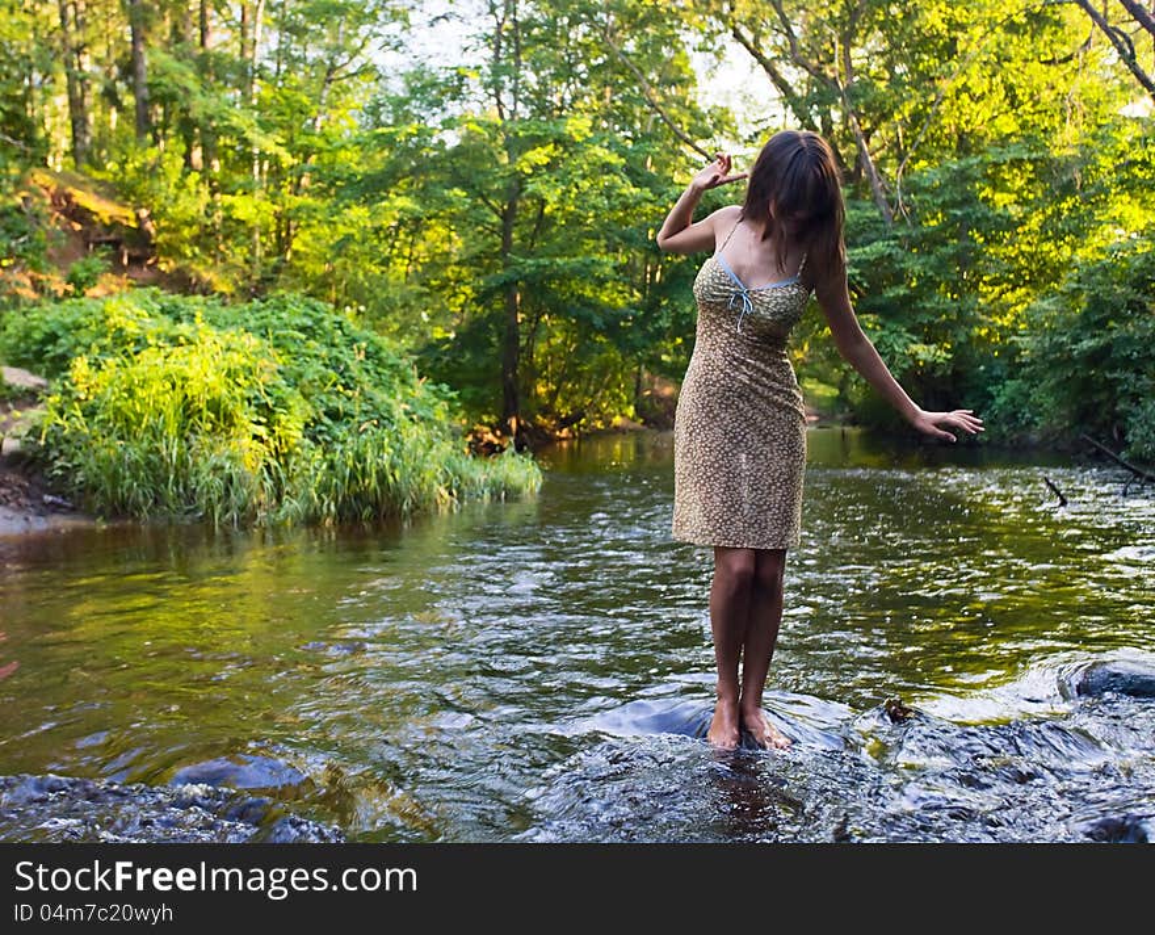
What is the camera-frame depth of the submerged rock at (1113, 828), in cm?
274.8
